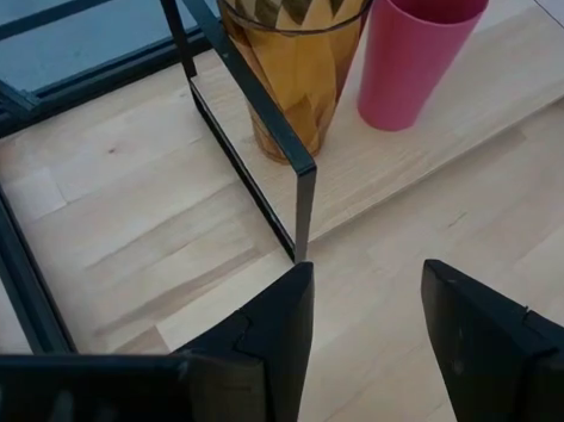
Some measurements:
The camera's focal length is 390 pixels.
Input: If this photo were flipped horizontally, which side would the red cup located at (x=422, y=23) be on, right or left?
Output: left
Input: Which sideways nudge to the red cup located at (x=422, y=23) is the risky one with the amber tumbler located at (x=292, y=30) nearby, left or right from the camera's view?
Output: left
